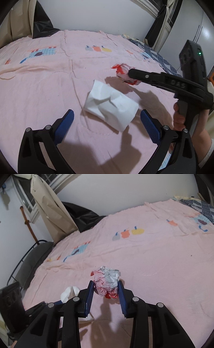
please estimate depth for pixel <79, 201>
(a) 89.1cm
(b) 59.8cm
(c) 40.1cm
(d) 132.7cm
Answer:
(b) 59.8cm
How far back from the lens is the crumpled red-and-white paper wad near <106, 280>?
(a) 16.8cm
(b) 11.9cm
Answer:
(b) 11.9cm
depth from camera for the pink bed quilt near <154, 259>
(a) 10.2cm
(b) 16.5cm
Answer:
(b) 16.5cm
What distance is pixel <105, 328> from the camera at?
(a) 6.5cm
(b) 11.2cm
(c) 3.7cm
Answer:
(b) 11.2cm
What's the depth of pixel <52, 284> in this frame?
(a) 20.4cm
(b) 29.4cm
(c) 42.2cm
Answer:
(b) 29.4cm
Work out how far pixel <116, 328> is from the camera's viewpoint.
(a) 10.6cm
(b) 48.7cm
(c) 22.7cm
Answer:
(a) 10.6cm
